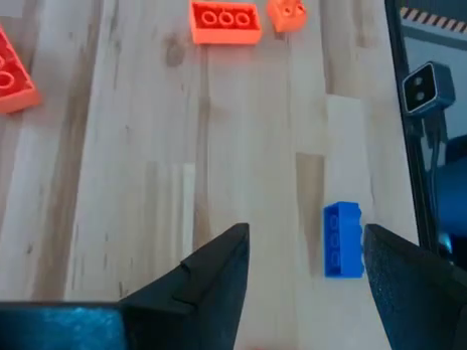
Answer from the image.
Q: Is 10 cm more than the distance from the fingertips to the small blue studded brick? Return a boolean.
A: False
